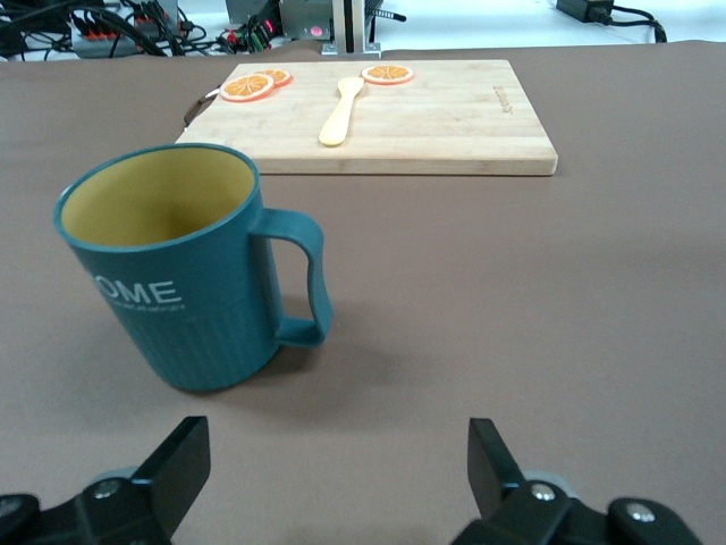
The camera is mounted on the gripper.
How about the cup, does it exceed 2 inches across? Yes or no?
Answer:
Yes
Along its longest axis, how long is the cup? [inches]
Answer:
4.7 inches
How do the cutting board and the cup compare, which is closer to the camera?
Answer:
The cup
